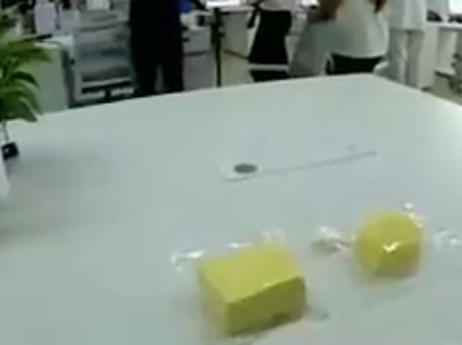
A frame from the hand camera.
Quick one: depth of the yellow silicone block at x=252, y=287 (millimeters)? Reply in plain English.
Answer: The camera is separated from the yellow silicone block at x=252, y=287 by 366mm.
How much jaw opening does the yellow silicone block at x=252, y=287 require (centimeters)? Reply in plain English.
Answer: To fit around the yellow silicone block at x=252, y=287, the fingers should spread 9.4cm.
